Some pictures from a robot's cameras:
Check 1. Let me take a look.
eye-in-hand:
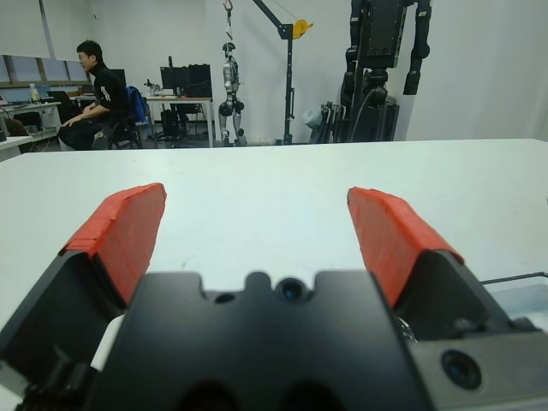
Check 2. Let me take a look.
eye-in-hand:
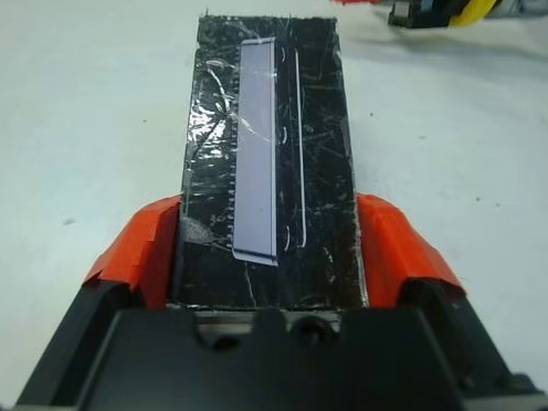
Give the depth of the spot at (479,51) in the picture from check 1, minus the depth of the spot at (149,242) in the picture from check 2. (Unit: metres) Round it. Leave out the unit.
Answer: 2.0
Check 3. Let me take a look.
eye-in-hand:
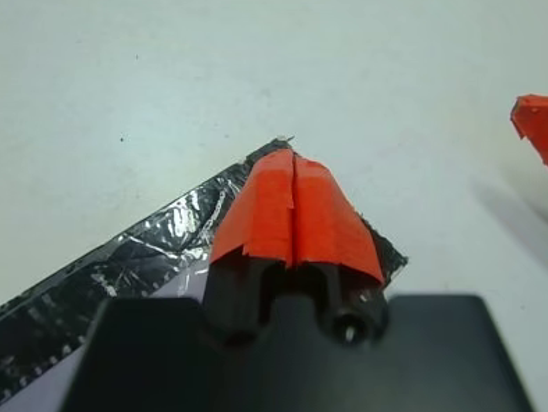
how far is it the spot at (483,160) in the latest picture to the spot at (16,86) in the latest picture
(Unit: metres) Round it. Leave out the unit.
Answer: 0.2
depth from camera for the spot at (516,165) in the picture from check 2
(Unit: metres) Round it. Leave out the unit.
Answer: 0.2
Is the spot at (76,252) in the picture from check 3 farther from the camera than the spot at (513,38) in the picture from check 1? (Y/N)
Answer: N.
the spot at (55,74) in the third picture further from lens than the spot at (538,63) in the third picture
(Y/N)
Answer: N.
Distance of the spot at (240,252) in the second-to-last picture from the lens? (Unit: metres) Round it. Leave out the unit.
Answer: 0.1
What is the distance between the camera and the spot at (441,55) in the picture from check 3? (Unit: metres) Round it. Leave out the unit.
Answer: 0.2
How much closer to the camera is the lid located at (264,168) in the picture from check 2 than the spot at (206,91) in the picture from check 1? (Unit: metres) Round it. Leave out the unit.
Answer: 2.7
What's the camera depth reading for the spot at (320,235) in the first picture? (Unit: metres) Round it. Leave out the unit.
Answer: 0.3
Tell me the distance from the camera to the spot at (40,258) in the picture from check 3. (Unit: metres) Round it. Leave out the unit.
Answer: 0.1
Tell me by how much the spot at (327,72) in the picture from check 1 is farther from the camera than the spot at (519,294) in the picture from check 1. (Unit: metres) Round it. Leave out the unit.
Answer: 2.2
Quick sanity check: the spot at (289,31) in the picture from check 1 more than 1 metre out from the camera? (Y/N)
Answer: Y.
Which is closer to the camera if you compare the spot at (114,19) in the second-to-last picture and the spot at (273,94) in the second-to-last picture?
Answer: spot at (273,94) in the second-to-last picture
